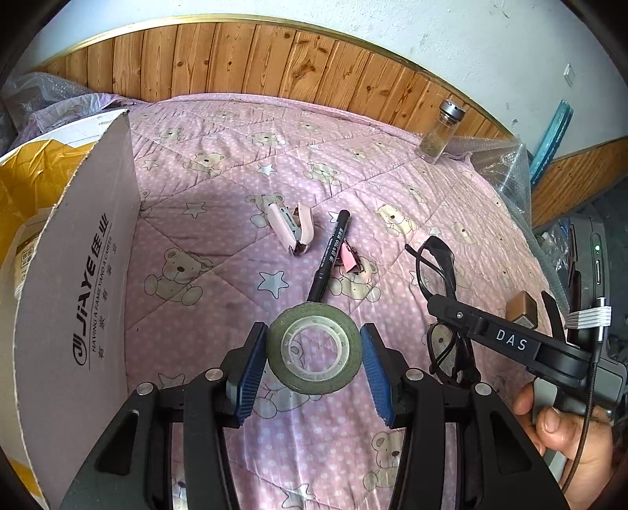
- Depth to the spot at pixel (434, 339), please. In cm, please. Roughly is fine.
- 23 cm
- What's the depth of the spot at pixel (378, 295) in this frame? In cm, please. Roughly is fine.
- 24 cm
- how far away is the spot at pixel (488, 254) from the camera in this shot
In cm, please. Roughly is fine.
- 37 cm
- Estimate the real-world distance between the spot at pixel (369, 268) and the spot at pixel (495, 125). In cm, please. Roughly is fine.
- 81 cm
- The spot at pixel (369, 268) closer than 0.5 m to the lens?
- Yes
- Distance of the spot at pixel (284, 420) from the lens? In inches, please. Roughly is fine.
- 6 in
